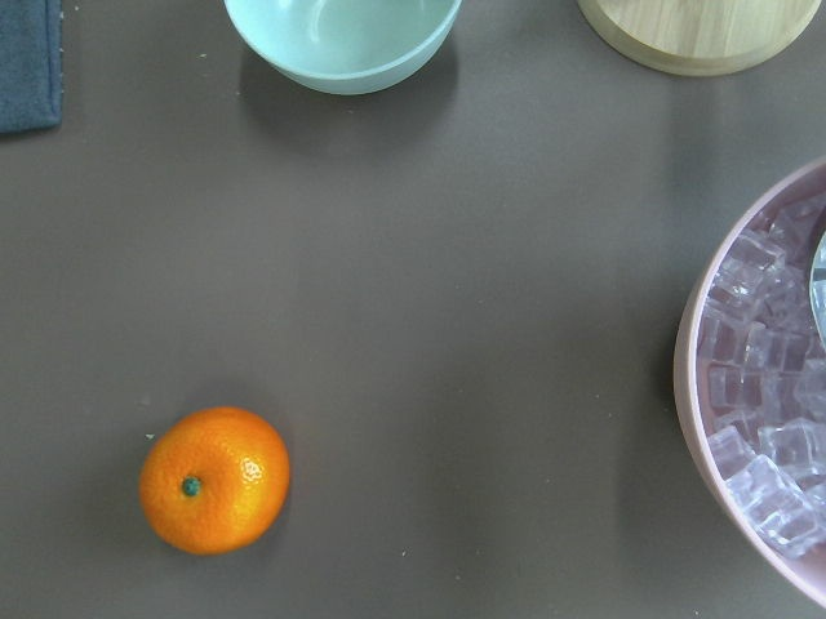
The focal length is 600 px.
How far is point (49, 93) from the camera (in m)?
0.378
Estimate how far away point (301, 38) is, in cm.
36.8
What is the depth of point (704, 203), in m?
0.340
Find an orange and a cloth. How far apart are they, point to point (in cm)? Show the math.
Orange: pixel (216, 473), depth ≈ 28.7 cm
Cloth: pixel (30, 22), depth ≈ 38.1 cm
Offset across the image ≈ 30.4 cm
Depth offset = 38.1 - 28.7 = 9.4 cm
Straight-line distance = √(offset across the image² + depth offset²) = √(30.4² + 9.4²) = 31.8 cm
